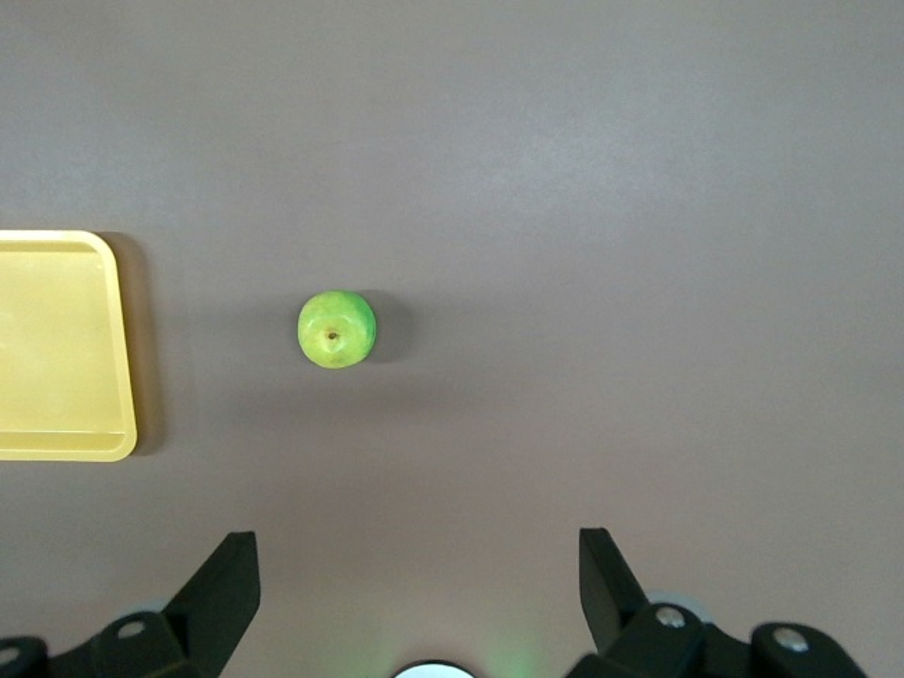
### What's the gripper-frame vertical offset between the gripper's line and the green apple?
[a] 3 cm down [b] 3 cm up
[b] 3 cm up

### Before grasping the green apple, should you move the gripper right?
[a] Yes [b] No
[b] No

### How far forward is the green apple, measured from the fingertips along where the gripper points?
[a] 24 cm [b] 39 cm [c] 64 cm
[b] 39 cm

